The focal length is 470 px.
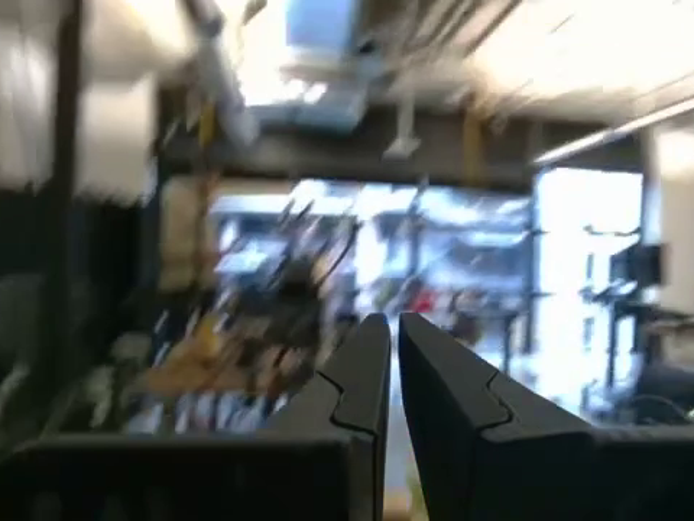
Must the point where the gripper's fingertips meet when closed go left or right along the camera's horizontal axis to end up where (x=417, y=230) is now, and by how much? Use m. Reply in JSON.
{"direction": "right", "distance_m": 0.614}

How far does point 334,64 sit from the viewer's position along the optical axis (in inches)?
150.38

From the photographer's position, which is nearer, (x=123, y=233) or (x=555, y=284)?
(x=123, y=233)

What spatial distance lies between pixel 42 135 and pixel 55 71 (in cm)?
37.8

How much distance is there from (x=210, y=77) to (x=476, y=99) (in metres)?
2.320

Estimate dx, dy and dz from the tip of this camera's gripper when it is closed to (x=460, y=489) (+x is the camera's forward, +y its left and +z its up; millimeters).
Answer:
(-42, -3, -14)

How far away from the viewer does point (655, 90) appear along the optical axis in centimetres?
394.4

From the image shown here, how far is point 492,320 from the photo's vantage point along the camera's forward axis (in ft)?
13.549

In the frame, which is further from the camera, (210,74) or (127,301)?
(210,74)

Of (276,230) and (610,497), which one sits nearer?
(610,497)

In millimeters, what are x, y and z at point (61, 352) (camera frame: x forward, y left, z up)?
(2525, 1508, -486)

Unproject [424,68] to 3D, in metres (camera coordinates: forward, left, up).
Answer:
(3.886, -0.643, 1.585)

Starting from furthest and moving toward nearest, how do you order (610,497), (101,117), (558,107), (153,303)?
(558,107) → (101,117) → (153,303) → (610,497)

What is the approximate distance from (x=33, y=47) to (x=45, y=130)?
530mm

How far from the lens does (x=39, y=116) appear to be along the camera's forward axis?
2.839m

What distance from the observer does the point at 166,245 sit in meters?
3.251

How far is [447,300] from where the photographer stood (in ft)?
13.593

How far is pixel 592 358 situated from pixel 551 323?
0.446 meters

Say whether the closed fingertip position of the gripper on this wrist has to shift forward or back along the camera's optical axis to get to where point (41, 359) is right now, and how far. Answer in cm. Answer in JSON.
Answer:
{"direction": "forward", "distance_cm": 239.1}

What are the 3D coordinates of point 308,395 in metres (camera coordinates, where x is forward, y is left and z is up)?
(0.067, 0.005, -0.019)

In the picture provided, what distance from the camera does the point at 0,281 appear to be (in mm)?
2524

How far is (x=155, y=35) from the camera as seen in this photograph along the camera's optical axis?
10.861ft

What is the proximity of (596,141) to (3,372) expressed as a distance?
468.6 centimetres

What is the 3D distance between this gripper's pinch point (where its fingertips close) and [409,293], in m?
4.061

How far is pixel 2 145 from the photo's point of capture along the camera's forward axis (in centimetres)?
279.6

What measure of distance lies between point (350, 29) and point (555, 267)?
8.711ft

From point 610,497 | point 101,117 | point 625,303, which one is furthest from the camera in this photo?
point 625,303
